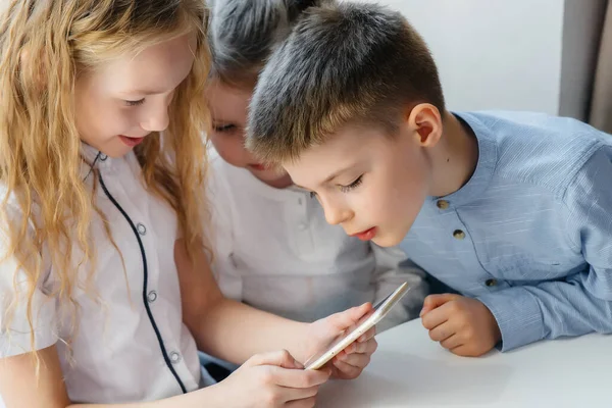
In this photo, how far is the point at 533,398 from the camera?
831 mm

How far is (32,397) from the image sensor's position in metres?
0.85

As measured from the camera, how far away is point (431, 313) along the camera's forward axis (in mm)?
960

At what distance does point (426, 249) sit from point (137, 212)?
42cm

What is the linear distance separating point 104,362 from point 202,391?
137mm

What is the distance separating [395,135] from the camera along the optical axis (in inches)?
34.6

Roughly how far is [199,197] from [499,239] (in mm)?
419

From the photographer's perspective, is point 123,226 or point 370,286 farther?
point 370,286

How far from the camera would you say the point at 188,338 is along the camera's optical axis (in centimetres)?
104

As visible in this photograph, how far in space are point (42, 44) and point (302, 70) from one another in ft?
0.94

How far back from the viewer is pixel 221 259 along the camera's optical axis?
1171mm

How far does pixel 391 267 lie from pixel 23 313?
23.8 inches

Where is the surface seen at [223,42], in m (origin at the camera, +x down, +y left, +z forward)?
(-0.22, 0.11, 1.03)

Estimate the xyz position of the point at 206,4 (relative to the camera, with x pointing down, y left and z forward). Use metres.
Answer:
(-0.25, 0.13, 0.94)

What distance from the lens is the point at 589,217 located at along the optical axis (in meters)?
0.91

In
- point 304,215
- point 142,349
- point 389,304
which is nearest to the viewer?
point 389,304

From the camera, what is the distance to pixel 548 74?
1.25 meters

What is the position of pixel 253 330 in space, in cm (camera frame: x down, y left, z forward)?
(18, 7, 104)

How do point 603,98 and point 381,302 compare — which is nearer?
point 381,302

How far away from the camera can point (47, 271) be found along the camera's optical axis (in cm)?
85

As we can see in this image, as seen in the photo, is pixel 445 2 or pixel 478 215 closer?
pixel 478 215

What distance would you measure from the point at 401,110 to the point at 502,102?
0.50 metres

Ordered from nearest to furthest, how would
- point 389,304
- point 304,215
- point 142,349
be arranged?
point 389,304
point 142,349
point 304,215
